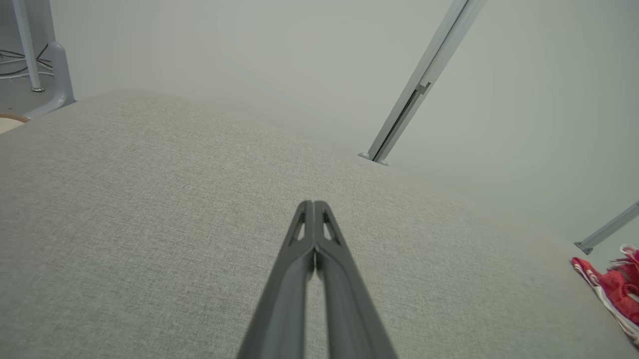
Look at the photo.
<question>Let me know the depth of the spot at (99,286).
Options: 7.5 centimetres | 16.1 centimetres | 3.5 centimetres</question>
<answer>16.1 centimetres</answer>
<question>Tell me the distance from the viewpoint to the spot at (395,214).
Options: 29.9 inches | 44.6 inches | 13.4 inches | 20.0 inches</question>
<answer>13.4 inches</answer>
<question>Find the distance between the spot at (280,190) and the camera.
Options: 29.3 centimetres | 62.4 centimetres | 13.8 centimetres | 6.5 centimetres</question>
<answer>29.3 centimetres</answer>
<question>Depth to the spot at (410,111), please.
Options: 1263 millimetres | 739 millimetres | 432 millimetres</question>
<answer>739 millimetres</answer>
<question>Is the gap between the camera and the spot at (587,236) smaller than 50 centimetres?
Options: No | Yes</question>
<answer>No</answer>
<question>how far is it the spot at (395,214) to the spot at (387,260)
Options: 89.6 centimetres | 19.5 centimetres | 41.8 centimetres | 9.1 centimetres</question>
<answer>9.1 centimetres</answer>
